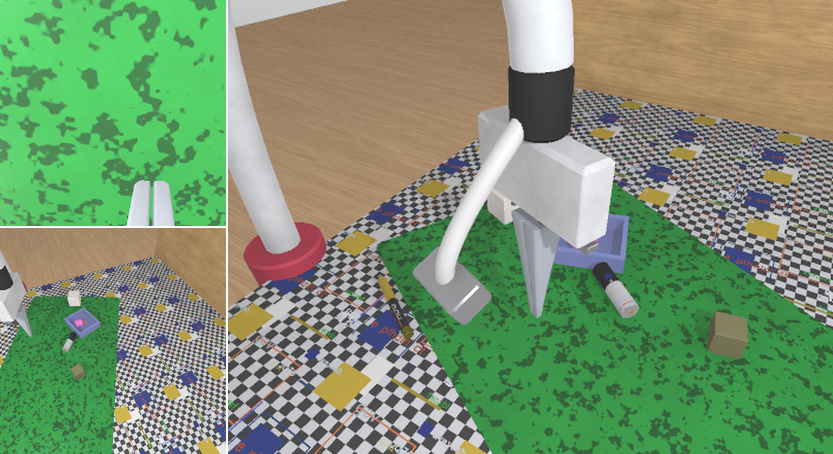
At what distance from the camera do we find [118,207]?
0.593ft

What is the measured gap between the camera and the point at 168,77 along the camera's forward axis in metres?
0.14

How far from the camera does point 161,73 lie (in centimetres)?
13.4

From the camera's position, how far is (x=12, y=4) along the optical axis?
0.13m

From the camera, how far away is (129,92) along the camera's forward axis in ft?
0.47
